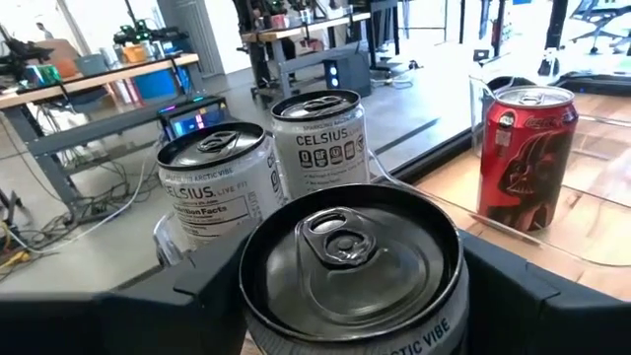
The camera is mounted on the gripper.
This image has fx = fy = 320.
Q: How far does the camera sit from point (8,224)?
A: ~2.063 meters.
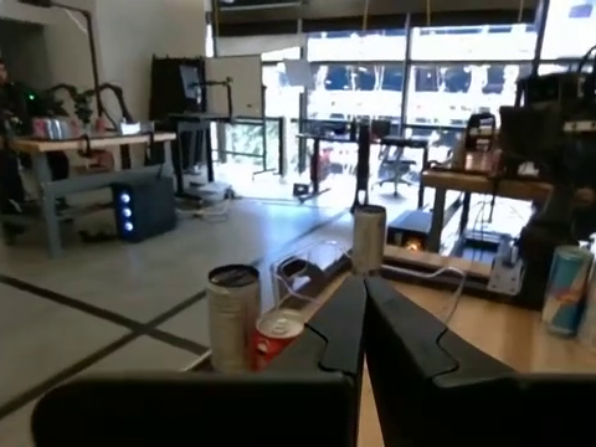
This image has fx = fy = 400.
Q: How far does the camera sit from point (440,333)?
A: ~0.071 meters.
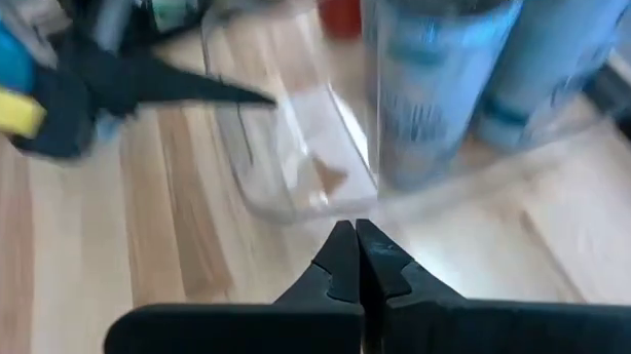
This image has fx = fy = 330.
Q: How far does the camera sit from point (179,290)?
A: ~0.260 meters.
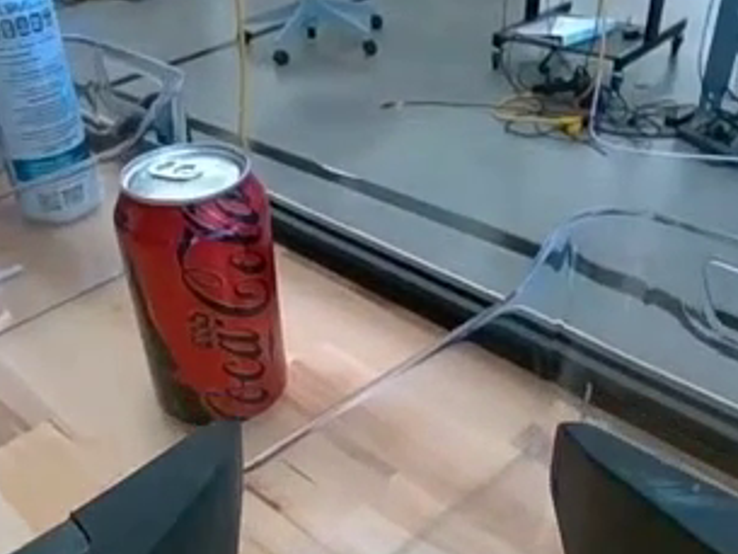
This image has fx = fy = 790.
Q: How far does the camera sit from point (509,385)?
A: ~0.392 meters.
